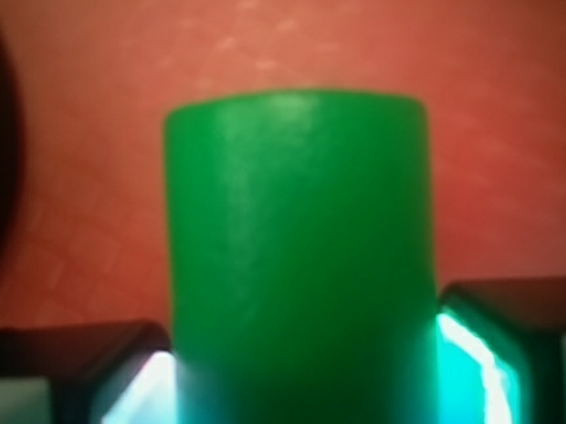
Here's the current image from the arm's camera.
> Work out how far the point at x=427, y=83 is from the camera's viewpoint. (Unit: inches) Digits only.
3.3
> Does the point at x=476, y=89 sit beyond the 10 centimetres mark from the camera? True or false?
false
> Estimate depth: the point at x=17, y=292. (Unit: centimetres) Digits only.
8.5
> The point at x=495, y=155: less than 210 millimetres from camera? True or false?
true
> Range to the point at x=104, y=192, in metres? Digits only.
0.084
